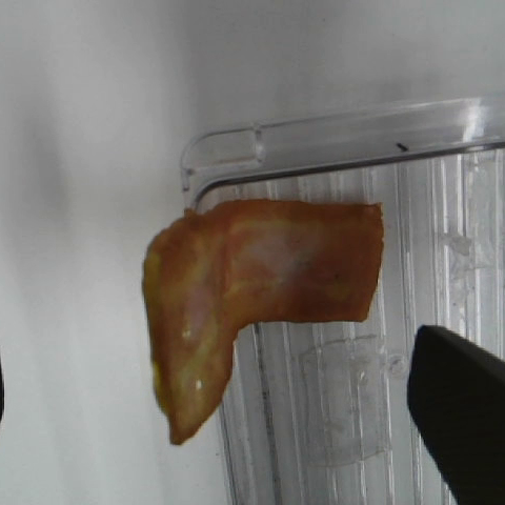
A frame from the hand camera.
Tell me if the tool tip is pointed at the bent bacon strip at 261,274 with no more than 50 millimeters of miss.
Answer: Yes.
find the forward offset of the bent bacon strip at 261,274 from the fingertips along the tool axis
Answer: 58 millimeters forward.
